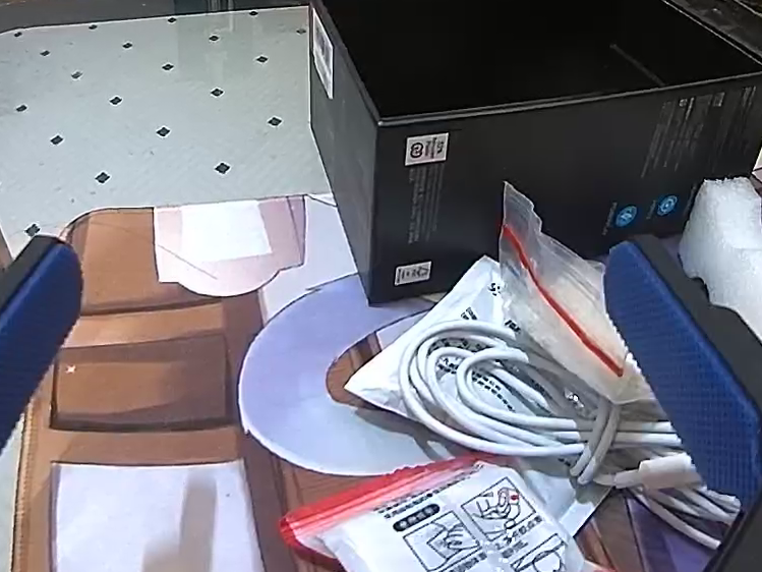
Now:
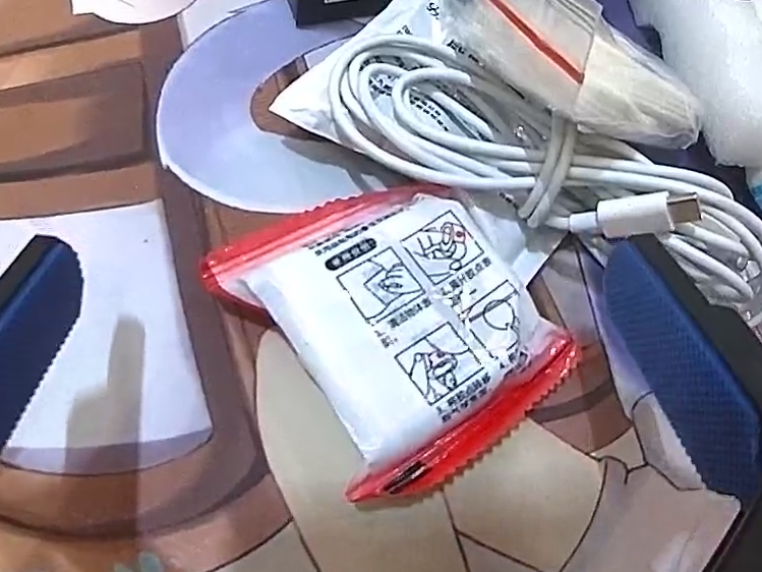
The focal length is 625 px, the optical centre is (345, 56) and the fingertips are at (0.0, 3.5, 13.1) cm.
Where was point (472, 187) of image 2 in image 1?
[527, 455]
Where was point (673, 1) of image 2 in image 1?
[718, 257]
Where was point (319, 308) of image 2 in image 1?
[386, 562]
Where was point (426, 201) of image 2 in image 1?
[485, 469]
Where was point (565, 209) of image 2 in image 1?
[613, 465]
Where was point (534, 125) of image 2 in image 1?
[586, 395]
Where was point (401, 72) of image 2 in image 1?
[465, 354]
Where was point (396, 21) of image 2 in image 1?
[461, 304]
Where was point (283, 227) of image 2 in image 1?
[355, 490]
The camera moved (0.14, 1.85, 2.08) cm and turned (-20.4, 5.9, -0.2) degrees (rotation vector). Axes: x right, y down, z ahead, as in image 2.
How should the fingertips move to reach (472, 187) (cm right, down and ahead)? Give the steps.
In image 1: (527, 455)
Lens distortion: too large to triangulate
Depth ≈ 14.2 cm
Right of the camera ≈ 3.0 cm
Down from the camera ≈ 3.1 cm
From the fingertips = (right, down, depth) - fingertips = (3.0, 3.1, 14.2) - (0.0, 3.5, 13.1) = (3.0, -0.4, 1.1) cm
Between the fingers? maybe
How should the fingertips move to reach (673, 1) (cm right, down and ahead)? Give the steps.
In image 1: (718, 257)
Lens distortion: too large to triangulate
Depth ≈ 18.7 cm
Right of the camera ≈ 10.9 cm
Down from the camera ≈ -1.8 cm
From the fingertips = (right, down, depth) - fingertips = (10.9, -1.8, 18.7) - (0.0, 3.5, 13.1) = (10.9, -5.3, 5.6) cm
Between the fingers? no
